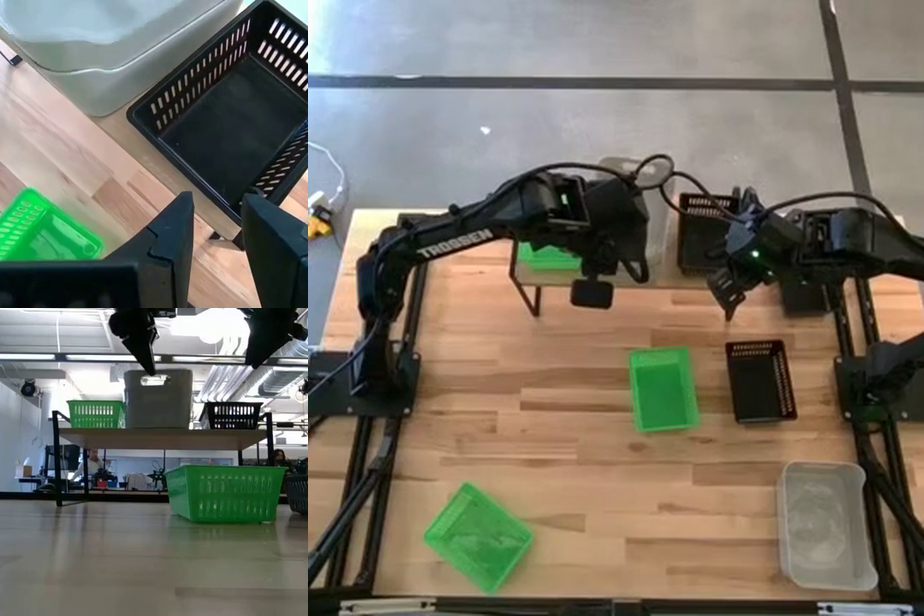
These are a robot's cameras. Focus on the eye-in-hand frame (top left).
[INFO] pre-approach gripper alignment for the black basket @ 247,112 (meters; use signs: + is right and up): [0.039, 0.004]
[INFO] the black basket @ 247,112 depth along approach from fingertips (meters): 0.149
